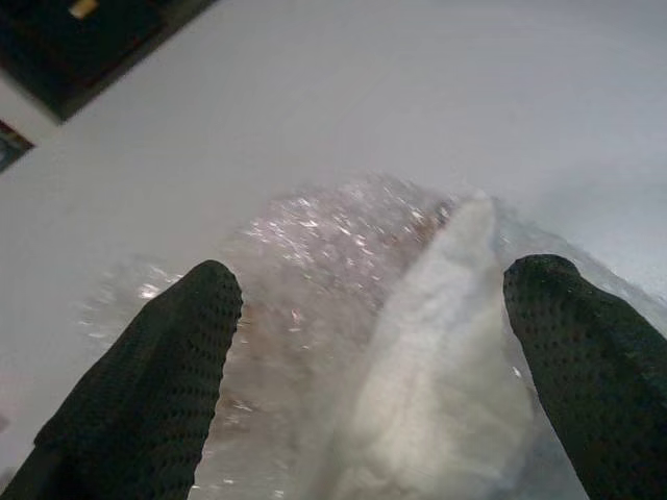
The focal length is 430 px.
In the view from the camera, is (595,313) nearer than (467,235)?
Yes

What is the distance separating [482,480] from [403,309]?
0.160ft

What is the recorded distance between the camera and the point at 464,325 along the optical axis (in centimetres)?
11.9

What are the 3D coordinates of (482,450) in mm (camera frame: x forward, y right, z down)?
(106, 37, 50)

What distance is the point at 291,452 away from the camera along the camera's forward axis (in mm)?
133

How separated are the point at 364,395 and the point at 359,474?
21mm

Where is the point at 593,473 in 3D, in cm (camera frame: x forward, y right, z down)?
(6.8, 4.2, 3.6)

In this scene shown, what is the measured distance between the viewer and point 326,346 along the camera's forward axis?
0.142 m

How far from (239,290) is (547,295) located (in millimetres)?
70

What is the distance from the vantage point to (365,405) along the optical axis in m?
0.120

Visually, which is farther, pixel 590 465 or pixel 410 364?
pixel 410 364

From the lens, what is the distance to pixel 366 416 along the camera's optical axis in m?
0.118

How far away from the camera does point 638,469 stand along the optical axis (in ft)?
0.198

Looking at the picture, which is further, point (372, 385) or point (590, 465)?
point (372, 385)

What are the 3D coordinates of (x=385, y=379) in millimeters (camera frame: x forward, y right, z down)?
(120, 14, 37)

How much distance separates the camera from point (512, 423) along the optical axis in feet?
0.354

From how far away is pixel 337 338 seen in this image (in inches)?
5.64

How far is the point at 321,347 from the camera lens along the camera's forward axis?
0.142 m

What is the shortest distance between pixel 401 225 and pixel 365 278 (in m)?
0.028

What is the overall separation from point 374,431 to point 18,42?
1.029 metres

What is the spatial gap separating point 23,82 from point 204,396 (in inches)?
40.29
